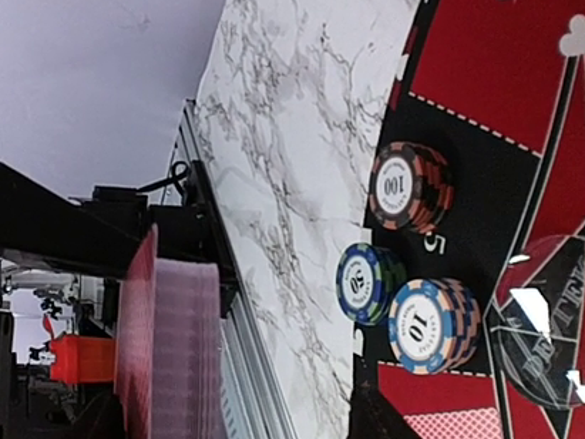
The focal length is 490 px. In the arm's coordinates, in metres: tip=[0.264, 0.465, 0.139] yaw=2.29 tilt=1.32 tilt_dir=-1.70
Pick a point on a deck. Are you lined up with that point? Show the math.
Deck: pixel (167, 384)
Going straight down, the gripper lands at: (557, 358)
Error right in the image ~ 0.007 m (measured in the arm's xy plane; from this camera angle, the point appears left of the landing spot)
Error up in the image ~ 0.007 m (measured in the arm's xy plane; from this camera angle, the point appears below the landing spot)
Image right, in the arm's axes = (cos(yaw), sin(yaw)) = (cos(2.29), sin(2.29)) = (-0.659, 0.752)
Image up, in the arm's axes = (-sin(yaw), cos(yaw)) = (-0.752, -0.659)
Move = error right * image right + error up * image up = 0.007 * (-0.659, 0.752) + 0.007 * (-0.752, -0.659) = (-0.010, 0.001) m
Goal = tip + move = (0.264, 0.465) + (-0.010, 0.001) = (0.254, 0.466) m
Distance to move = sqrt((-0.010)**2 + 0.001**2) = 0.010 m
Lined up (within 0.02 m)? 0.010 < 0.02, so yes
